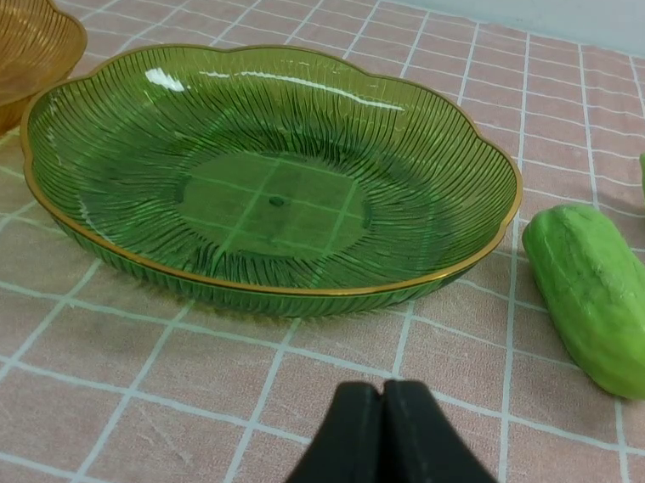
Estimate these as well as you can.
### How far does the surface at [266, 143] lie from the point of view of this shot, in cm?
46.3 centimetres.

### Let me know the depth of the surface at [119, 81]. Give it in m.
0.430 metres.

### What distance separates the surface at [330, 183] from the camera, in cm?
43.9 centimetres.

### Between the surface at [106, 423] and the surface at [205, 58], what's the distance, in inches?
9.6 inches.

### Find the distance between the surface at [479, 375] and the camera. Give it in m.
0.329 metres.

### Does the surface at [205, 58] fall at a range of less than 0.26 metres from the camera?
No.

